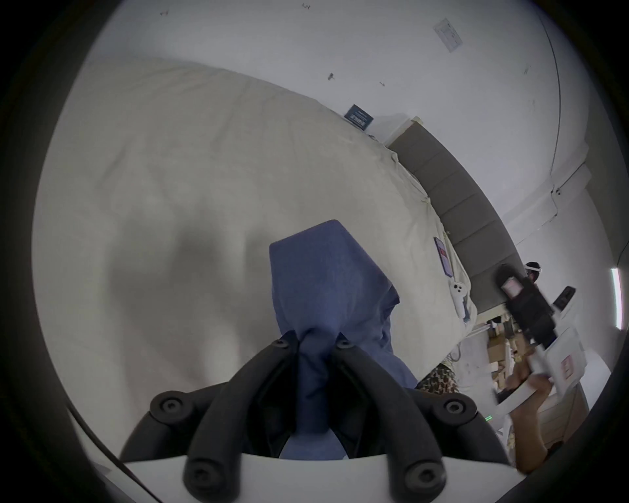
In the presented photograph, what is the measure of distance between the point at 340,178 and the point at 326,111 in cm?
60.9

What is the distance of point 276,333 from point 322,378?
10.4 cm

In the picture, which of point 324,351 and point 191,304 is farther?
point 191,304

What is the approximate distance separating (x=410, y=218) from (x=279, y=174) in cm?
47.1

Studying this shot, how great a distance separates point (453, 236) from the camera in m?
0.69

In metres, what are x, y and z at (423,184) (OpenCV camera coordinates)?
(0.573, -0.357, 0.839)

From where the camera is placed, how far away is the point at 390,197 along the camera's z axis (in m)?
0.55

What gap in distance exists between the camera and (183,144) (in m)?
0.20

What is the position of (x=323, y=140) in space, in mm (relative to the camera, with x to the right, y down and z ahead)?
(24, -324, 476)

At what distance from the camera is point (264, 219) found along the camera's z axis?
0.753 ft

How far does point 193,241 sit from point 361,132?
1049mm

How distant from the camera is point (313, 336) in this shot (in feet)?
0.31

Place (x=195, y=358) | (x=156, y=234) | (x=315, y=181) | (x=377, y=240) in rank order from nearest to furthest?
(x=195, y=358)
(x=156, y=234)
(x=315, y=181)
(x=377, y=240)

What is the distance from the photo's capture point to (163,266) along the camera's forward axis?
13.5 centimetres

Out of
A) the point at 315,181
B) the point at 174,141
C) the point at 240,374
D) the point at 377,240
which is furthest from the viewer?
the point at 377,240

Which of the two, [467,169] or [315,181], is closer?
[315,181]

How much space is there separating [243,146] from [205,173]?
104 millimetres

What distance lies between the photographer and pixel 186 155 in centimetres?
19.4

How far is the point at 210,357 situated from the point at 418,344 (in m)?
0.36

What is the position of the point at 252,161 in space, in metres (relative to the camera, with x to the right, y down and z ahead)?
(-0.101, -0.146, 0.265)

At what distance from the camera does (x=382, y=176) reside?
60.2 centimetres

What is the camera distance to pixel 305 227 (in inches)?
10.53

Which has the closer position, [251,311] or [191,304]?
[191,304]
